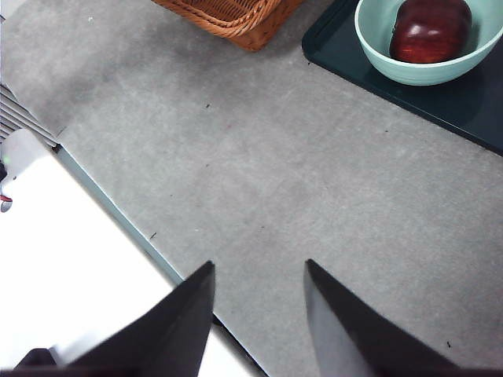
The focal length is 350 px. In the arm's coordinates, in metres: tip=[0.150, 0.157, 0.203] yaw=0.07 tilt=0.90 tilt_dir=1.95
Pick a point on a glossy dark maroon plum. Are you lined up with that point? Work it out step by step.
Glossy dark maroon plum: at (430, 30)
Where the gripper would land if it went straight down: (339, 326)
Gap right in the image ≈ 0.104 m
Gap up in the image ≈ 0.220 m
Image right, in the arm's axes = (cos(yaw), sin(yaw)) = (cos(0.07), sin(0.07)) = (0.998, 0.070)
Image up, in the arm's axes = (-sin(yaw), cos(yaw)) = (-0.070, 0.998)
Move = gap right × image right + gap up × image up = 0.104 × (0.998, 0.070) + 0.220 × (-0.070, 0.998) = (0.088, 0.227) m
Goal = tip + move = (0.150, 0.157) + (0.088, 0.227) = (0.238, 0.384) m
Length of the move = √(0.088² + 0.227²) = 0.243 m
Lined up (within 0.02 m)? 0.243 ≥ 0.02, so no
